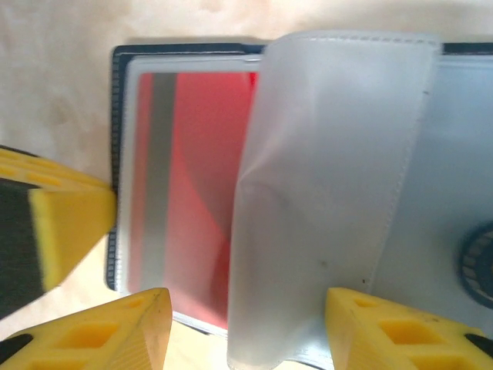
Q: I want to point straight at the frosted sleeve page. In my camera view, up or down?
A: Up.
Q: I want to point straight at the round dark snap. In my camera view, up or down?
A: Up.
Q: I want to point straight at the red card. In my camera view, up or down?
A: Up.
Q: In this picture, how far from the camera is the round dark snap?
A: 7.7 centimeters.
